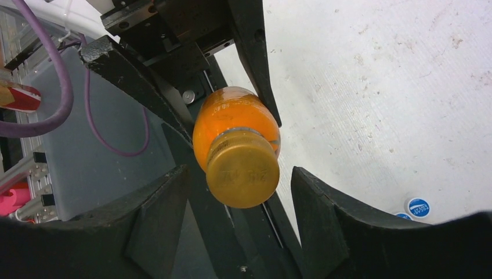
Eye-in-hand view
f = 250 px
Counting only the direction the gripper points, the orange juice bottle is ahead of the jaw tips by 1.0 cm.
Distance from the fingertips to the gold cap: 2.0 cm.
